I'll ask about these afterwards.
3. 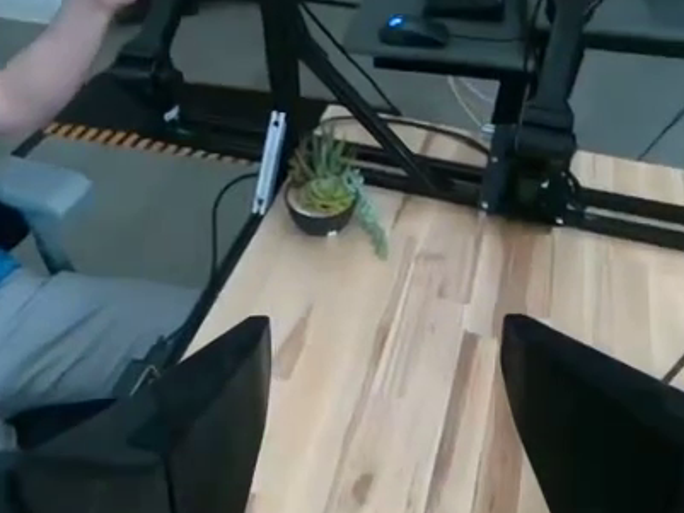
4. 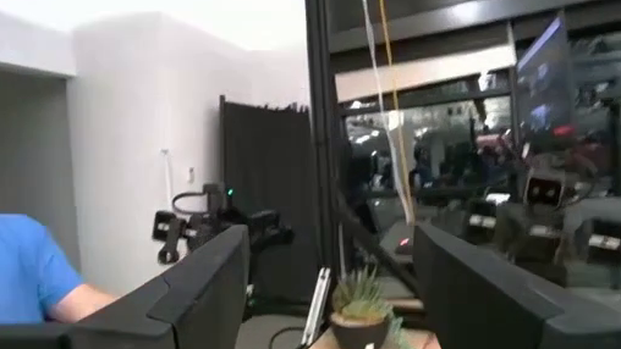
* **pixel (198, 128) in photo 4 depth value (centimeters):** 330.2
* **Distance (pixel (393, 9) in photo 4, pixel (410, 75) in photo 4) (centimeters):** 60.8
